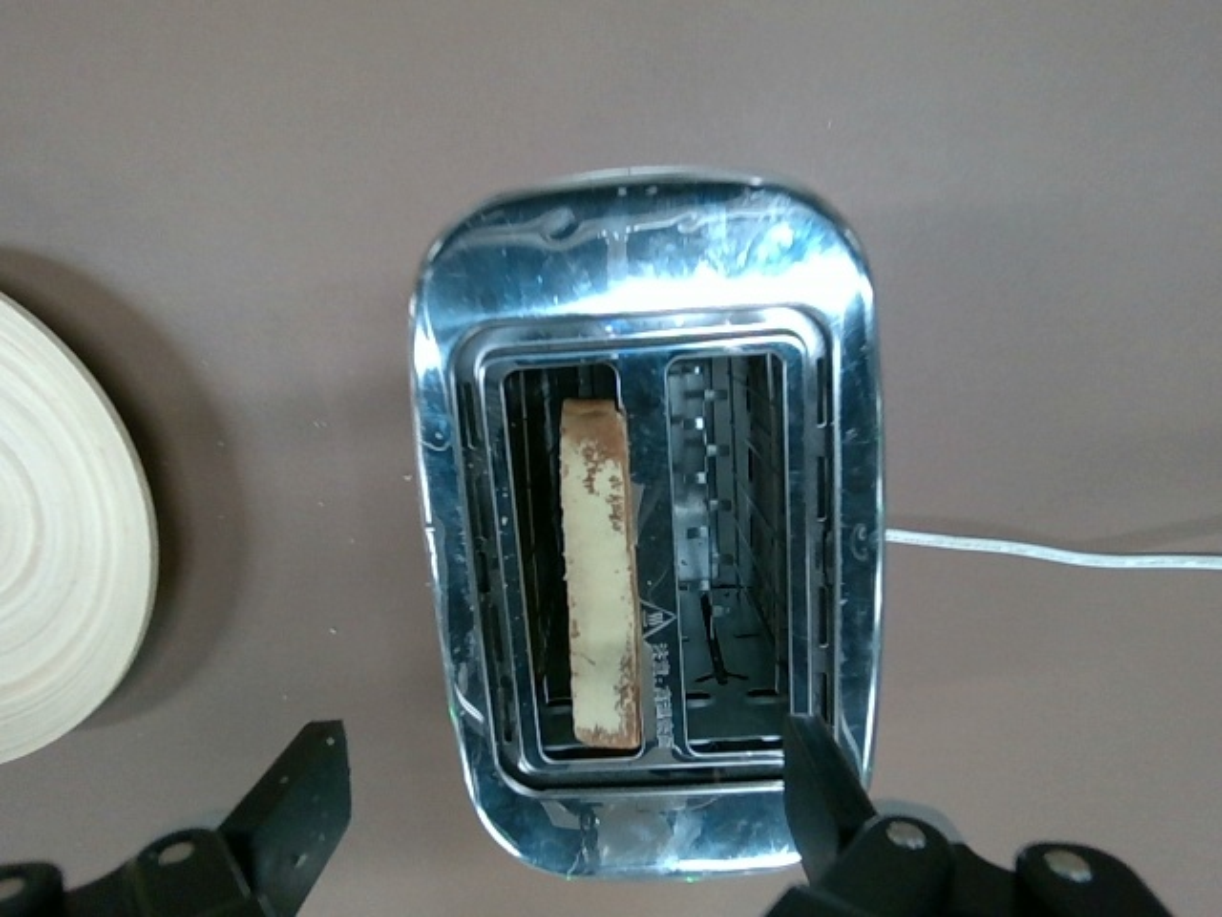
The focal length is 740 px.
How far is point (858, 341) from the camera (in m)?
0.229
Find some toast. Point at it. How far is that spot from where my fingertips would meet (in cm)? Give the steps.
Where the fingertips would meet: pixel (566, 730), depth ≈ 16.4 cm
Toast: pixel (602, 574), depth ≈ 22.1 cm
Forward = object depth - fingertip depth = 22.1 - 16.4 = 5.7 cm
Right of the fingertips ≈ 0.7 cm
Down from the fingertips ≈ -2.6 cm
Distance = √(forward² + right² + down²) = √(5.7² + 0.7² + (-2.6)²) = 6.3 cm
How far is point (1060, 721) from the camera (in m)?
0.446
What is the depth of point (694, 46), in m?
0.375
